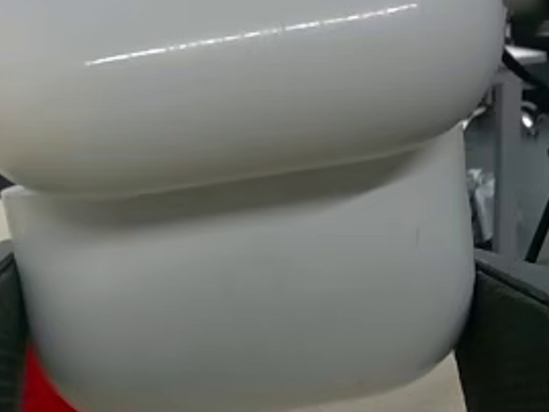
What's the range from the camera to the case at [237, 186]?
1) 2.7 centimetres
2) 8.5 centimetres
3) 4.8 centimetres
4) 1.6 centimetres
2
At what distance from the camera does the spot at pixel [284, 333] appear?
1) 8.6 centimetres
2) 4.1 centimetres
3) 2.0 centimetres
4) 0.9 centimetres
1
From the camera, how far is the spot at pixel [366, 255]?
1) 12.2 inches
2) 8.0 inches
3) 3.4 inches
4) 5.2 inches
3
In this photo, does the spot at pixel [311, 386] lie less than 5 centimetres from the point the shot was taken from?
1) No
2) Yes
1
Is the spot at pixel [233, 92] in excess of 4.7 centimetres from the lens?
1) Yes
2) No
1
